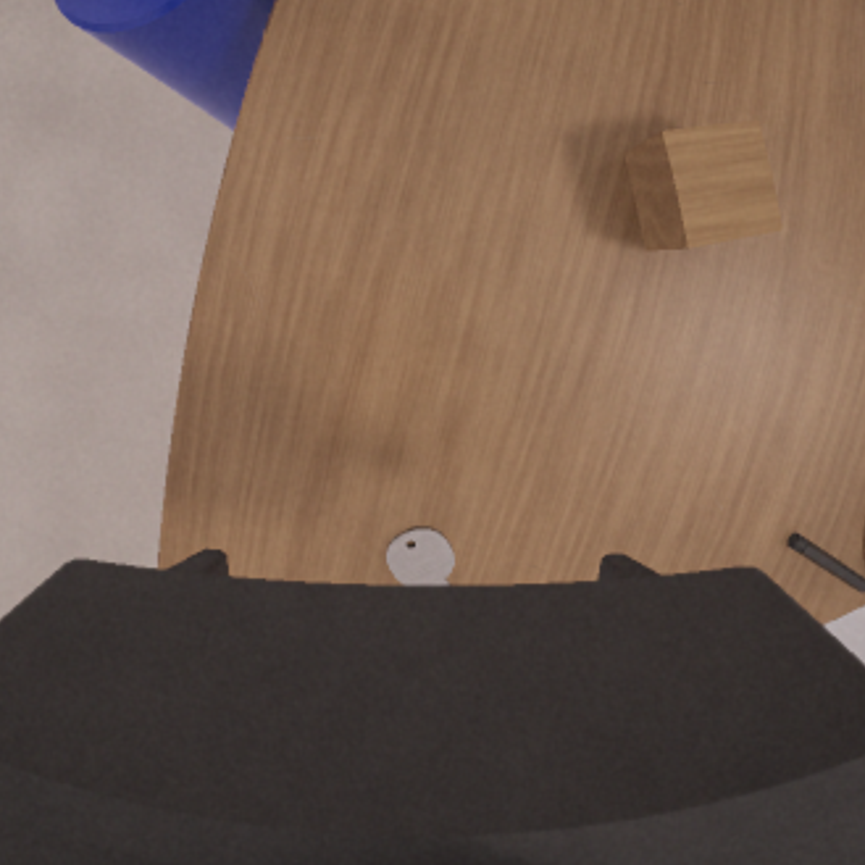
Input: how much left or right till im lined up with the key
Output: right: 0.3 cm
Input: How much more forward travel do the fingers need to be level with the key?
(A) 17.6 cm
(B) 8.3 cm
Output: B
Input: How far is the pencil from the tool's pointing line, up or down, in the wrist camera image?
(A) down: 5.6 cm
(B) up: 5.6 cm
Output: A
Input: You're trying to reach the pencil. Move left or right?
(A) right
(B) left
Output: A
Input: how do i move the hand so it points straight at point (343, 258), left/right and up/down
(A) left: 2.8 cm, then up: 8.7 cm
(B) right: 2.8 cm, then up: 8.7 cm
(C) left: 2.8 cm, then down: 8.7 cm
(D) right: 2.8 cm, then down: 8.7 cm
Output: A
Input: What distance separates the pencil from the camera?
(A) 23.7 cm
(B) 15.7 cm
Output: A
Input: Ignoring left-right and up-down, how far ahead of the fingers along the approach axis is point (343, 258)?
(A) 15.3 cm
(B) 8.5 cm
Output: B
